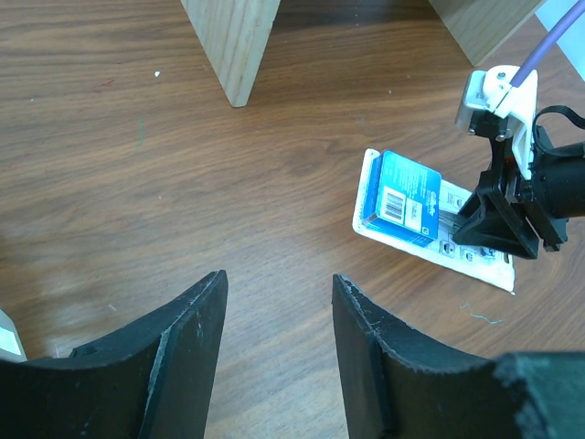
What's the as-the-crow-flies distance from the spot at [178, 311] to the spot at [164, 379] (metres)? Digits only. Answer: 0.025
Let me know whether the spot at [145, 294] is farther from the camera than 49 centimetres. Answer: nope
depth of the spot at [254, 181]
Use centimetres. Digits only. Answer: 32.5
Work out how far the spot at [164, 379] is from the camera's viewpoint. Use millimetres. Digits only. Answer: 76
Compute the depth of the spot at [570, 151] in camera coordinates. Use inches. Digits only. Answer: 10.5
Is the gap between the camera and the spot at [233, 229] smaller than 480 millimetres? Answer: yep
